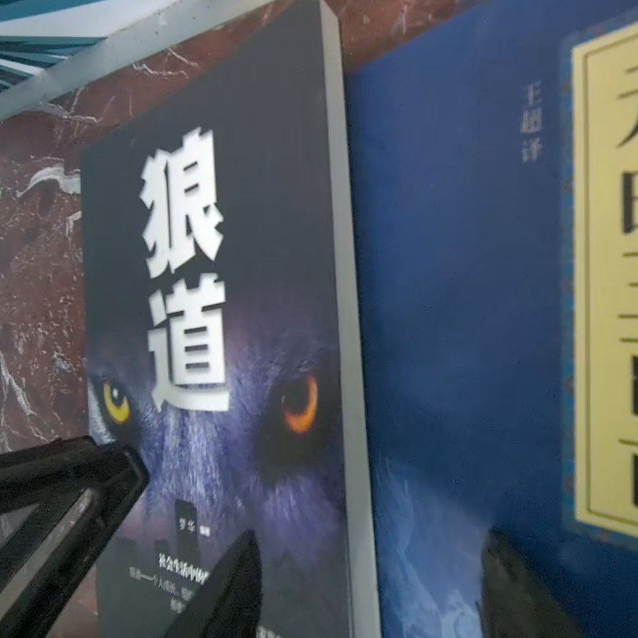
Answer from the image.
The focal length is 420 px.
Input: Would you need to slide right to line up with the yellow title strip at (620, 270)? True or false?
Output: True.
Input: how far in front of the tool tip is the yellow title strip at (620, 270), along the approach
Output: 0.4 in.
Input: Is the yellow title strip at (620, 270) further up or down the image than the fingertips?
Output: Up.
